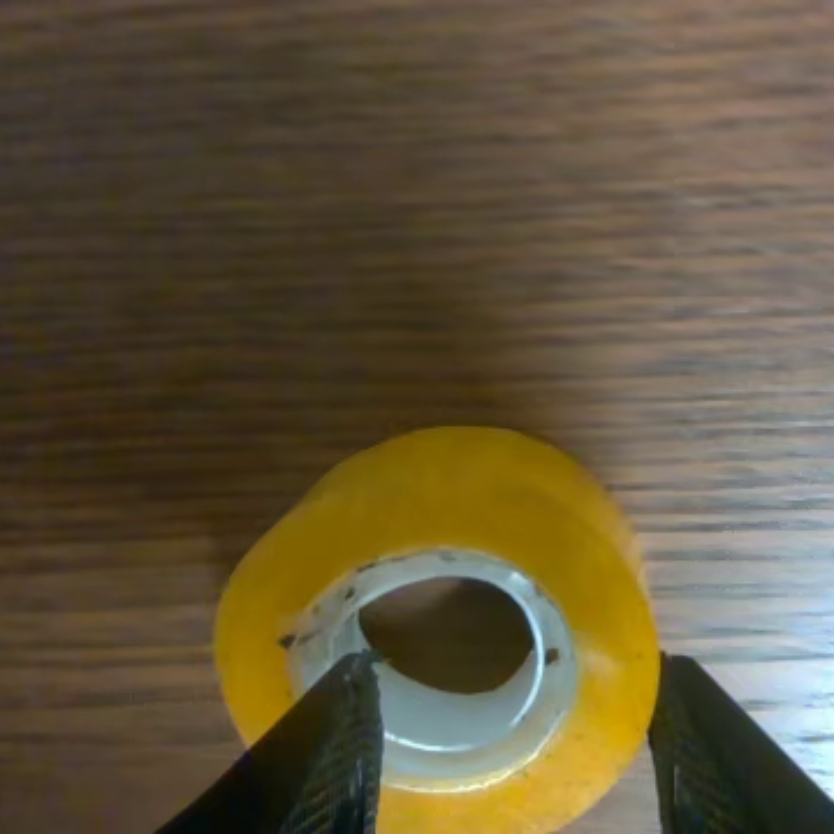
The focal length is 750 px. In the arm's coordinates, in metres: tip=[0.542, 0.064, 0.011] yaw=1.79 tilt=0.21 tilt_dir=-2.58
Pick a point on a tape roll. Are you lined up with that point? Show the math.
Tape roll: pixel (462, 501)
Spot straight below the gripper: (518, 684)
Error right in the image ≈ -0.007 m
Error up in the image ≈ 0.025 m
Image right, in the arm's axes = (cos(yaw), sin(yaw)) = (cos(1.79), sin(1.79)) = (-0.217, 0.976)
Image up, in the arm's axes = (-sin(yaw), cos(yaw)) = (-0.976, -0.217)
Move = error right * image right + error up * image up = -0.007 * (-0.217, 0.976) + 0.025 * (-0.976, -0.217) = (-0.023, -0.012) m
Goal = tip + move = (0.542, 0.064) + (-0.023, -0.012) = (0.519, 0.052) m
Length of the move = sqrt((-0.023)^2 + (-0.012)^2) = 0.026 m
Lined up (within 0.02 m)? 0.026 >= 0.02, so no
